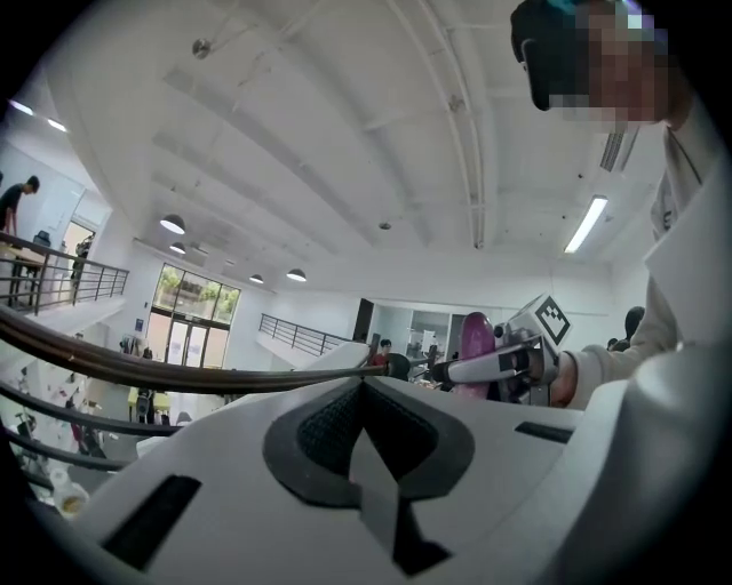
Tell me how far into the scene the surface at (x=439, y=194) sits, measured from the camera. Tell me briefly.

Estimated at 2.78 meters.

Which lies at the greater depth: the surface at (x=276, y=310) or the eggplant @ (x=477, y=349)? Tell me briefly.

The surface at (x=276, y=310) is deeper.

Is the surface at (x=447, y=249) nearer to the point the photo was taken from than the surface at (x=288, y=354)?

Yes.

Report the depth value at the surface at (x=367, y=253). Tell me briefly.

Roughly 5.18 meters.

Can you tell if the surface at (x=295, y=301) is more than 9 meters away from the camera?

No.

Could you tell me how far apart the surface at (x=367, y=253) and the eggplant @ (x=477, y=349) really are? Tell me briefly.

roughly 5.11 meters

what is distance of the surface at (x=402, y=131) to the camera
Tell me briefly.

Estimated at 1.88 meters.

